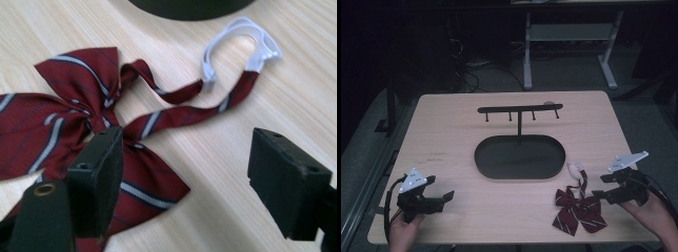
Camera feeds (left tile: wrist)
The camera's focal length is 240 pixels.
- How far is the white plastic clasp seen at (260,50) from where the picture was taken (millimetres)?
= 179
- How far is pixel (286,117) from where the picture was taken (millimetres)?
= 166
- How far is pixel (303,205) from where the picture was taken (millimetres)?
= 70
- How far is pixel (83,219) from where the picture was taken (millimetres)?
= 69
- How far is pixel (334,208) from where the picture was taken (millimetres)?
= 64
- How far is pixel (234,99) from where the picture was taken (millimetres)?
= 165
